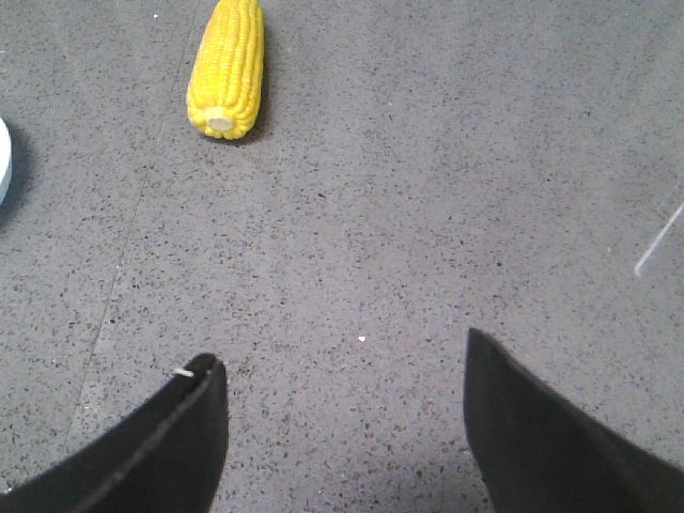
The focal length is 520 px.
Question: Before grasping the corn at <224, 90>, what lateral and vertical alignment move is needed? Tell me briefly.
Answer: About 3.3in left and 1.7in up.

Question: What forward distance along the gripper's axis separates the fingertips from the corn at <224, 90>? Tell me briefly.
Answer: Approx. 11.2in.

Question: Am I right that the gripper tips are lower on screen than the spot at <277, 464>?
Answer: No.

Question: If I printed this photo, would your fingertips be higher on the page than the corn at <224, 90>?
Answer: No.

